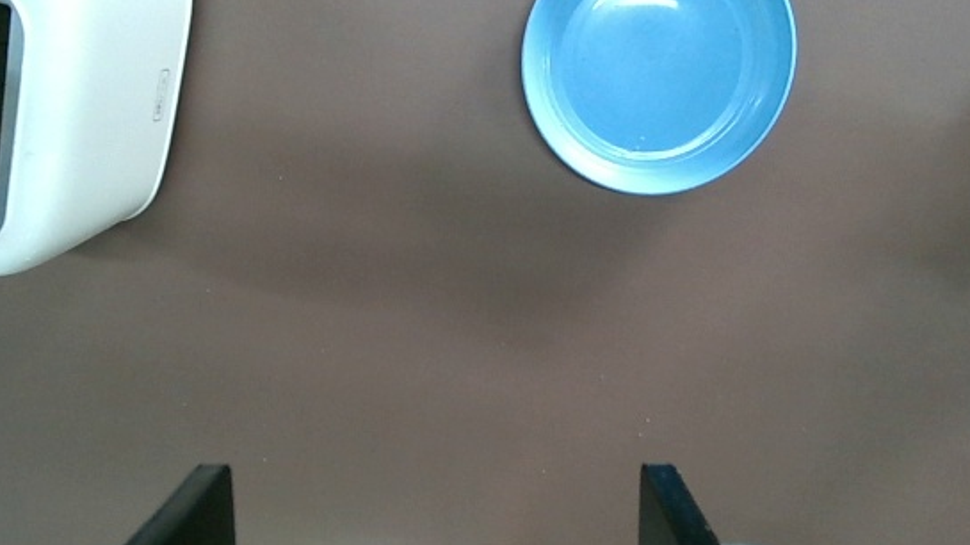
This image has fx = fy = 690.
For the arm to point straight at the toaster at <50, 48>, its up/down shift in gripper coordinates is 13.3 cm up.
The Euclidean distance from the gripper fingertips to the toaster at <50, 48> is 32.8 cm.
